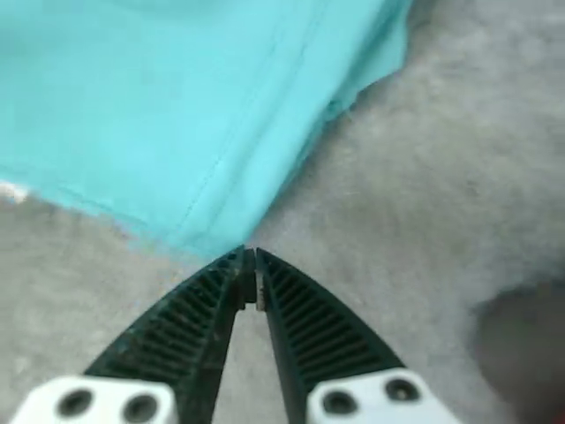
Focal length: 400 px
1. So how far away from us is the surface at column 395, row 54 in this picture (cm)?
11.7
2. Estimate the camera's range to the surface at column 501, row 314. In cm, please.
14.1
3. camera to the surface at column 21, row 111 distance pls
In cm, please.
13.2
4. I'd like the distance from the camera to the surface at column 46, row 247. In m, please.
0.159
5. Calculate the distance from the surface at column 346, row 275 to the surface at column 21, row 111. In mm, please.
128
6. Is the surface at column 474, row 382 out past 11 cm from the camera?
Yep.
